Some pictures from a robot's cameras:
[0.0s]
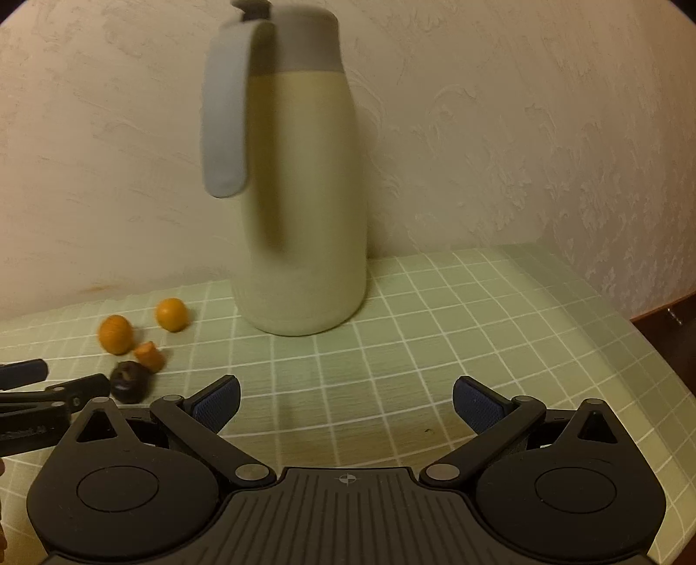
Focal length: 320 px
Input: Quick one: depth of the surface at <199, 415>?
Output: 0.092 metres
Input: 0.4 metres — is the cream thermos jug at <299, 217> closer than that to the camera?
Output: yes
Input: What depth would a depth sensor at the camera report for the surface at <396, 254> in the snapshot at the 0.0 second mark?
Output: 0.413 metres
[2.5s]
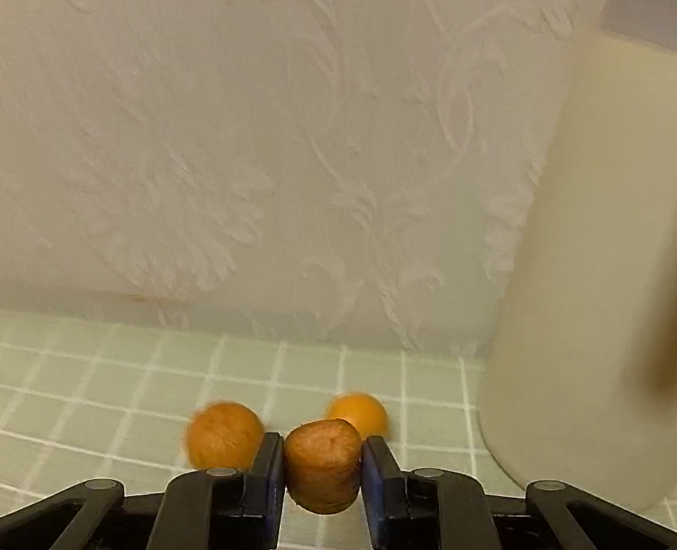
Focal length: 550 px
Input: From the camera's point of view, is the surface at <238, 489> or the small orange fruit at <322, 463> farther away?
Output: the small orange fruit at <322, 463>
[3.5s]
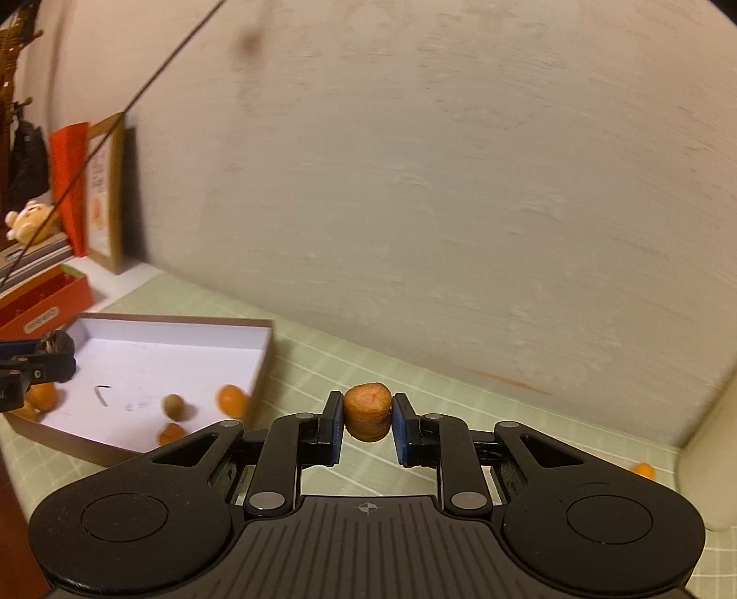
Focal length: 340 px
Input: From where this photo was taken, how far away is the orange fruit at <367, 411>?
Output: 0.122 metres
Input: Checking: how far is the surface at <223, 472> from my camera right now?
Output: 0.069 metres
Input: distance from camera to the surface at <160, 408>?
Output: 0.307 metres
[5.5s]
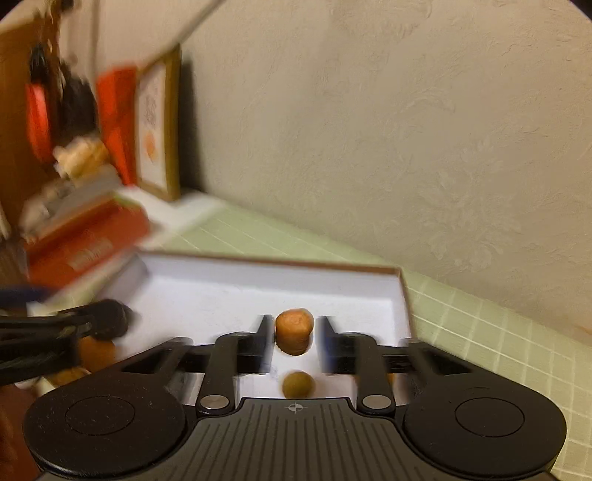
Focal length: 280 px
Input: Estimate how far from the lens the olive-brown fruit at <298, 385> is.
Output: 0.187 metres
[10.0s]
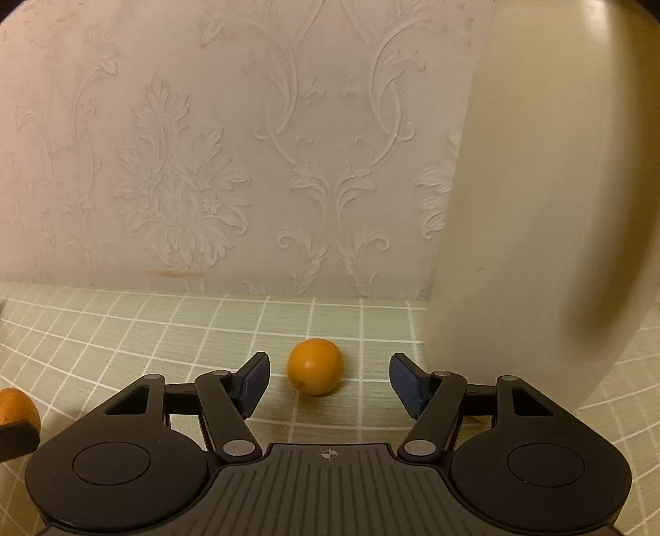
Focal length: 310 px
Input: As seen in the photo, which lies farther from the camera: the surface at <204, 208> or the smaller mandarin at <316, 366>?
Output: the surface at <204, 208>
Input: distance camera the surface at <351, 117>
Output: 0.186 metres
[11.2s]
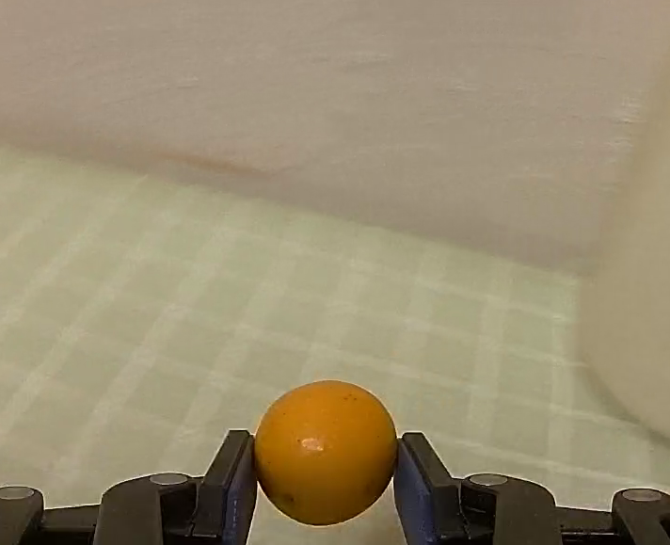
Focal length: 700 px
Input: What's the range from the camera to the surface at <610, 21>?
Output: 0.334 metres
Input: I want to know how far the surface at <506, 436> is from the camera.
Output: 0.275 metres
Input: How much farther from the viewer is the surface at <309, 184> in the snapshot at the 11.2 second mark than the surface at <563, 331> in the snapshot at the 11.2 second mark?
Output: 0.103 metres
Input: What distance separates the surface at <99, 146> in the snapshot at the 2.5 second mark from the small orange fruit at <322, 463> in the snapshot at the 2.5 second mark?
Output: 0.267 metres
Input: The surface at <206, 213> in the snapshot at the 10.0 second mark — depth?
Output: 0.234 metres
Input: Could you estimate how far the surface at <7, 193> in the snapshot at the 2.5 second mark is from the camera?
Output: 0.327 metres
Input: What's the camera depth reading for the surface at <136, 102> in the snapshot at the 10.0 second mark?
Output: 0.176 metres
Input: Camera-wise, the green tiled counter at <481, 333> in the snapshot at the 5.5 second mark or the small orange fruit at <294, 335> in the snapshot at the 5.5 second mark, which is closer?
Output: the small orange fruit
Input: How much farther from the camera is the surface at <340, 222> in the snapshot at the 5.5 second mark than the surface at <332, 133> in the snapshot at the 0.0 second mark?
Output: 0.195 metres
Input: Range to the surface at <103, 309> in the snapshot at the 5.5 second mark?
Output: 0.233 metres
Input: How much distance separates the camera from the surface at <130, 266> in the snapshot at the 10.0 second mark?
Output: 0.268 metres
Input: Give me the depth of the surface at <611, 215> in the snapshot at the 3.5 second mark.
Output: 0.248 metres
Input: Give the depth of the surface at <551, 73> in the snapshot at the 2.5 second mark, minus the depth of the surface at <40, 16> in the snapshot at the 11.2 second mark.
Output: -0.147 metres
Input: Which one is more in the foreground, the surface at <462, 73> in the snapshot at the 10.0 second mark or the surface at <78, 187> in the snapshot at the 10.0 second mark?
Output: the surface at <462, 73> in the snapshot at the 10.0 second mark
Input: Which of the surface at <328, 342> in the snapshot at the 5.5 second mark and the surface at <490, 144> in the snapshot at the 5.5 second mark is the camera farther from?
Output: the surface at <490, 144> in the snapshot at the 5.5 second mark
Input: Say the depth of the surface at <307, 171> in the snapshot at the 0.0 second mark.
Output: 0.201 metres
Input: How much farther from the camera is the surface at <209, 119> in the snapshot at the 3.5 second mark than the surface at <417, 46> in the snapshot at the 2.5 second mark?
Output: 0.138 metres
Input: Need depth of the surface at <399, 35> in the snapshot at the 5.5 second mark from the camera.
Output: 0.214 metres
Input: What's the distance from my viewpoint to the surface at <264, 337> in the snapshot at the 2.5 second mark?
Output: 0.355 metres
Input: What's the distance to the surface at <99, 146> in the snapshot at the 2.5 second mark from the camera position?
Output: 0.309 metres
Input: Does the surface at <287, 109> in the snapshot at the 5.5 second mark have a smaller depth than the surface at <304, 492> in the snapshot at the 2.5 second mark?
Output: no
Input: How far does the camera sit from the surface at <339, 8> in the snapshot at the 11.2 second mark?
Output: 0.370 metres
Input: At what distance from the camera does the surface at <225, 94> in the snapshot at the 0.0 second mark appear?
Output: 0.135 metres
